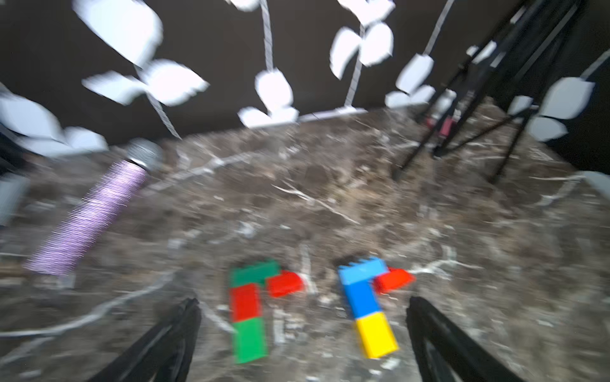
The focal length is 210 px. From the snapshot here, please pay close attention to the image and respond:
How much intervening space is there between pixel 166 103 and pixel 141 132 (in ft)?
0.313

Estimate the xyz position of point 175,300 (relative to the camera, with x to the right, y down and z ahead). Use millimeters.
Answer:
(-174, 150, 300)

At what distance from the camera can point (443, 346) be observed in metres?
0.073

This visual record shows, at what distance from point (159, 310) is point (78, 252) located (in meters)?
0.157

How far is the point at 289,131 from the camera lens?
51.2 centimetres

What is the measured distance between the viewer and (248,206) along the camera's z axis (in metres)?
0.390

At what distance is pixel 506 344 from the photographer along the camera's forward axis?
0.936ft

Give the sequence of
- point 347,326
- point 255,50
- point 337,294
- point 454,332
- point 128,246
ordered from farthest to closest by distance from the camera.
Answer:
point 255,50 > point 128,246 > point 337,294 > point 347,326 > point 454,332

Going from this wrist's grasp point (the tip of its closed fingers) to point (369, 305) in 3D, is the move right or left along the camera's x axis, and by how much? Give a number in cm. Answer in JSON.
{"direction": "right", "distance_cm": 9.0}

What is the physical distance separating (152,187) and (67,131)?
22.9 cm

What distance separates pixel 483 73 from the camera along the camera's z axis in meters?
0.298

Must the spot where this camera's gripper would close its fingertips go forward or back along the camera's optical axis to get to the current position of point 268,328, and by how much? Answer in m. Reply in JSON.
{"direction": "forward", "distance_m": 0.190}

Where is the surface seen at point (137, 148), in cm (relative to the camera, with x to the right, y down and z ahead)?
(-30.1, -6.4, 39.7)

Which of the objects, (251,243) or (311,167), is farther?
(311,167)

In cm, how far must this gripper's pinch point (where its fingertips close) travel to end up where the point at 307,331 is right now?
23.2

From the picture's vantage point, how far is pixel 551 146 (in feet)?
1.816

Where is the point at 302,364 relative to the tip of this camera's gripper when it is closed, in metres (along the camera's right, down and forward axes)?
(0.004, 0.157, 0.170)

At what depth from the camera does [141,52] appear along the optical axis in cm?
37.5

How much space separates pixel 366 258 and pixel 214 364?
0.245 metres

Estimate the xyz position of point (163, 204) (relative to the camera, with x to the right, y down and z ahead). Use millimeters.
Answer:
(-245, 32, 386)

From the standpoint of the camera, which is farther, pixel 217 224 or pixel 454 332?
pixel 217 224

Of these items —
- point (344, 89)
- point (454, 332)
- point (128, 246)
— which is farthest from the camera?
point (344, 89)

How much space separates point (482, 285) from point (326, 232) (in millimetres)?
247

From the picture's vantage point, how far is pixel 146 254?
334mm

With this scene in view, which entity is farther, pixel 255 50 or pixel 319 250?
pixel 255 50

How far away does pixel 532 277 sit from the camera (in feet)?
1.105

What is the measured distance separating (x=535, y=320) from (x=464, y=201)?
0.188 metres
